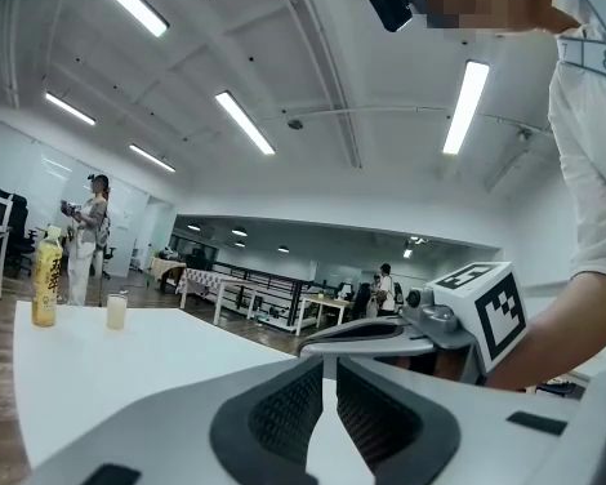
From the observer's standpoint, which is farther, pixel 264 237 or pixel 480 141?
pixel 264 237

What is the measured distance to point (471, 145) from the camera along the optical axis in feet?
6.616

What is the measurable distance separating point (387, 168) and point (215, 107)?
3166 mm

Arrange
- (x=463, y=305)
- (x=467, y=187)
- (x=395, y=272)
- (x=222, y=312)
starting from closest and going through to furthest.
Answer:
1. (x=463, y=305)
2. (x=467, y=187)
3. (x=222, y=312)
4. (x=395, y=272)

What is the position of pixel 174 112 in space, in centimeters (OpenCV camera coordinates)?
(-252.7, -254.3, 320.9)

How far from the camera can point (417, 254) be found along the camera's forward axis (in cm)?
390.0

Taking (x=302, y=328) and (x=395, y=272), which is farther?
(x=395, y=272)

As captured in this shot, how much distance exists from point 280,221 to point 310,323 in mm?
2080

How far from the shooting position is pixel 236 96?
8.787 feet

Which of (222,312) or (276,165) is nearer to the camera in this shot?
(222,312)

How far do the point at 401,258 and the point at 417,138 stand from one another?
2.543m

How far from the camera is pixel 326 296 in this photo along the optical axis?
11.988ft

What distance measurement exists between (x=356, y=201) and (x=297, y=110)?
1.757m

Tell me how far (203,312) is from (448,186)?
468.2cm

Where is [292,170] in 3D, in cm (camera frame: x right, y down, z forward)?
(-24.2, -148.0, 398.9)

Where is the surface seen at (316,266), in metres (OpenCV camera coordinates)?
(0.312, 0.557, 4.537)

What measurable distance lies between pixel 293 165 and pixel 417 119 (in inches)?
98.78

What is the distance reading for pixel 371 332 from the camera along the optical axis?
16.3cm

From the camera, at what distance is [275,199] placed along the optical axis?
3.974 m

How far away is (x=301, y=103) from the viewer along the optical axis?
2601mm

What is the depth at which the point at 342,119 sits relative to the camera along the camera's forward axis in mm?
2524

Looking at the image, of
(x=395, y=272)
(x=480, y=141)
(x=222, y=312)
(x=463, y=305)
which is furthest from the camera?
(x=395, y=272)

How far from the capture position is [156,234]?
5118 mm
